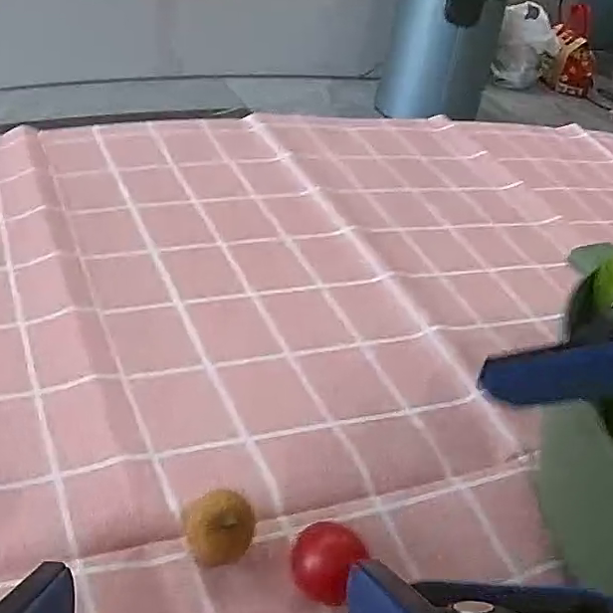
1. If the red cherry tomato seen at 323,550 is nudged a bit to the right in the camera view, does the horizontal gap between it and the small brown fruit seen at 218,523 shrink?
no
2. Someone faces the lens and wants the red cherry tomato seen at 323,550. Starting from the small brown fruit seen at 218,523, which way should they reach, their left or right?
left
